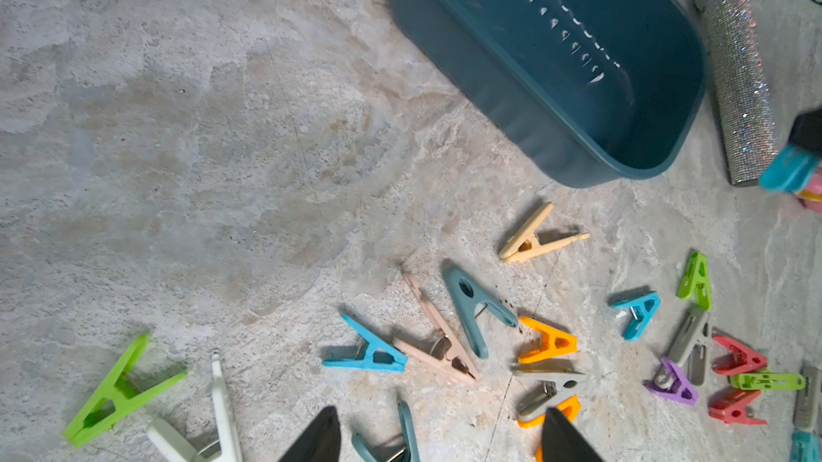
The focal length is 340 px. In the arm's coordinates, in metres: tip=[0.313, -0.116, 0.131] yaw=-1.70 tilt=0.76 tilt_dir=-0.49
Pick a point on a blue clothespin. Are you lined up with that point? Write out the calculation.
Blue clothespin: at (363, 362)
Going straight down, the gripper lands at: (378, 358)
Gap right in the picture: about -0.009 m
Gap up in the picture: about -0.001 m
Picture right, in the arm's axes = (cos(yaw), sin(yaw)) = (cos(-1.70), sin(-1.70)) = (-0.129, -0.992)
Picture up, in the arm's axes = (-sin(yaw), cos(yaw)) = (0.992, -0.129)
Move = gap right * picture right + gap up * picture up = -0.009 * (-0.129, -0.992) + (-0.001) * (0.992, -0.129) = (0.000, 0.009) m
Target = tip + move = (0.313, -0.116) + (0.000, 0.009) = (0.313, -0.107) m
Distance to move = sqrt(0.000^2 + 0.009^2) = 0.009 m
Lined up (within 0.02 m)? 0.009 < 0.02, so yes
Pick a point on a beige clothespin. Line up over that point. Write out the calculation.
Beige clothespin: at (523, 247)
Going straight down, the gripper lands at: (378, 358)
Gap right in the picture: about 0.103 m
Gap up in the picture: about 0.067 m
Picture right, in the arm's axes = (cos(yaw), sin(yaw)) = (cos(-1.70), sin(-1.70)) = (-0.129, -0.992)
Picture up, in the arm's axes = (-sin(yaw), cos(yaw)) = (0.992, -0.129)
Move = gap right * picture right + gap up * picture up = 0.103 * (-0.129, -0.992) + 0.067 * (0.992, -0.129) = (0.053, -0.111) m
Target = tip + move = (0.313, -0.116) + (0.053, -0.111) = (0.366, -0.227) m
Distance to move = sqrt(0.053^2 + (-0.111)^2) = 0.123 m
Lined up already (within 0.02 m)? 0.123 >= 0.02, so no
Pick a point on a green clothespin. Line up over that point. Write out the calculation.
Green clothespin: at (92, 421)
Going straight down, the gripper lands at: (378, 358)
Gap right in the picture: about -0.134 m
Gap up in the picture: about -0.021 m
Picture right, in the arm's axes = (cos(yaw), sin(yaw)) = (cos(-1.70), sin(-1.70)) = (-0.129, -0.992)
Picture up, in the arm's axes = (-sin(yaw), cos(yaw)) = (0.992, -0.129)
Move = gap right * picture right + gap up * picture up = -0.134 * (-0.129, -0.992) + (-0.021) * (0.992, -0.129) = (-0.004, 0.136) m
Target = tip + move = (0.313, -0.116) + (-0.004, 0.136) = (0.309, 0.020) m
Distance to move = sqrt((-0.004)^2 + 0.136^2) = 0.136 m
Lined up already (within 0.02 m)? 0.136 >= 0.02, so no
